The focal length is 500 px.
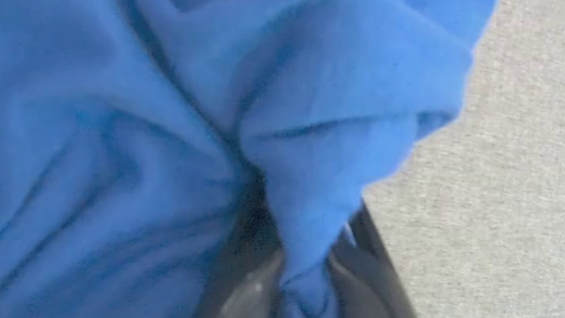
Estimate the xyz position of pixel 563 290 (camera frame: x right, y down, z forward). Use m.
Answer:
(0.111, 0.052, 0.198)

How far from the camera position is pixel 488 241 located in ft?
0.595

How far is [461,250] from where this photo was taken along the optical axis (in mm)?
177

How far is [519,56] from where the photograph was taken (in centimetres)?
18.0

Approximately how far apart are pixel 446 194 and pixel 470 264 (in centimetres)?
2.8

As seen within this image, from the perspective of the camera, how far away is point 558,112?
189mm

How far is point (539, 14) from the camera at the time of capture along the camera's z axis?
0.182m

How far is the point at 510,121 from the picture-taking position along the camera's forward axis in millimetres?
180

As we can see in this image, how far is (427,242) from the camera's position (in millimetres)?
171

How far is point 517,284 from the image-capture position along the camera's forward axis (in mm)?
188

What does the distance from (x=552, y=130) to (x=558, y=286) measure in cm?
6.2

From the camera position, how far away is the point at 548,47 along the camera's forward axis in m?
0.185

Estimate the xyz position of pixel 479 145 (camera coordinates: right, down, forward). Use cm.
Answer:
(6.9, -0.5, 17.6)

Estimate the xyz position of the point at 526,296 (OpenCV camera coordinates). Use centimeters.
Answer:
(9.2, 5.2, 19.0)
